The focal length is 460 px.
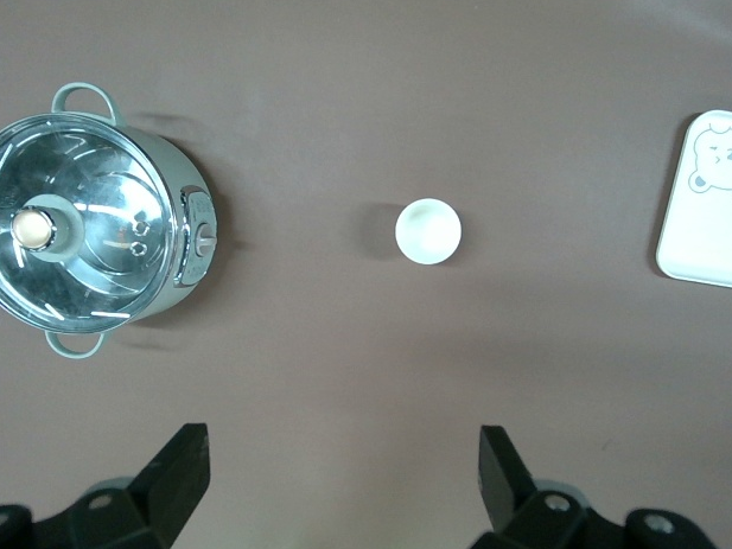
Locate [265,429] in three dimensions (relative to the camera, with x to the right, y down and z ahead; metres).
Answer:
(-0.146, 0.226, 0.668)

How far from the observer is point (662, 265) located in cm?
60.4

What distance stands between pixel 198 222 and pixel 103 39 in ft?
0.98

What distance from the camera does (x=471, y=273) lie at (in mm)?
628

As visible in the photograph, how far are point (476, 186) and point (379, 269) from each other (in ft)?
0.56

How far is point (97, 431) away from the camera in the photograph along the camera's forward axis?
67.8cm

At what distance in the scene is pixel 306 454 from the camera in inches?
26.40

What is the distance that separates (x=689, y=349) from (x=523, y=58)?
458 millimetres

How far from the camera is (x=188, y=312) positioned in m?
0.65

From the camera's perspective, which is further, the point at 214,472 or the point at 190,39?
the point at 214,472

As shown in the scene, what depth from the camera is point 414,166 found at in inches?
24.14

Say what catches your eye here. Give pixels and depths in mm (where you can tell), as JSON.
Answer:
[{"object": "cream bear-printed tray", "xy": [707, 214], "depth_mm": 596}, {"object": "lidded grey pot", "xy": [91, 223]}]

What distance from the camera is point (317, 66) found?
602 millimetres

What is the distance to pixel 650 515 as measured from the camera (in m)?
0.10

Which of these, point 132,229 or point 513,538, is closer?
point 513,538

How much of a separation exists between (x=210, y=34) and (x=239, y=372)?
1.505 feet

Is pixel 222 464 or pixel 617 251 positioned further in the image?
pixel 222 464

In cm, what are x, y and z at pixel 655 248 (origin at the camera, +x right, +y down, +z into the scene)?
(39.3, -3.5, 61.3)
